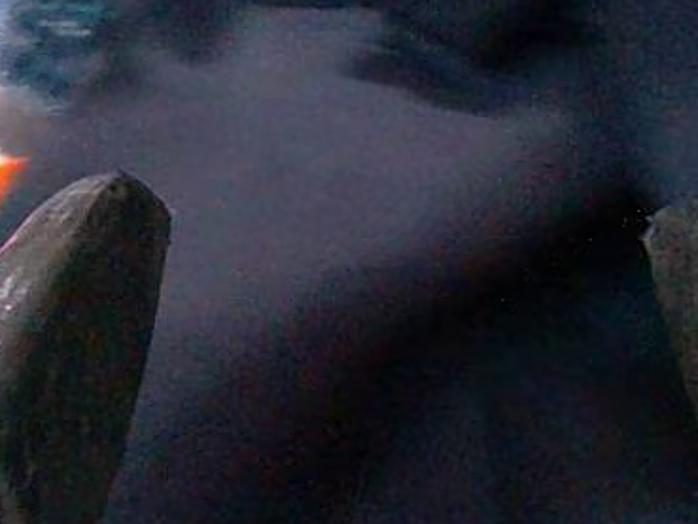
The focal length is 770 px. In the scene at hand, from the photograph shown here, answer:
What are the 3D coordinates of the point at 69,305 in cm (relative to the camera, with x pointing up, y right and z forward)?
(-0.4, -2.6, 7.1)

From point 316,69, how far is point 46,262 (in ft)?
0.37

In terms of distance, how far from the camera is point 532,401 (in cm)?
12.3

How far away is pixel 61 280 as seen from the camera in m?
0.07

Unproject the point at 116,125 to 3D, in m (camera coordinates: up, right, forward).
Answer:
(0.032, -0.054, 0.178)

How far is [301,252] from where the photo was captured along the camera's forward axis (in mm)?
135

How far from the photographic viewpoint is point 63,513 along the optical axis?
0.07 meters

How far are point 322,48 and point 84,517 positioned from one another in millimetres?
127

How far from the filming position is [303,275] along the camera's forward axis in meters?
0.13

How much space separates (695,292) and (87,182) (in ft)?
0.24

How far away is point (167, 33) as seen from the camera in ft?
0.65

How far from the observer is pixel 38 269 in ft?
0.23

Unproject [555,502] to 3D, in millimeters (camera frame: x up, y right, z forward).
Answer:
(-36, 31, 118)

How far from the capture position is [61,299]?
0.07 meters

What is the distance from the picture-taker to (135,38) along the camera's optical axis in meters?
0.20
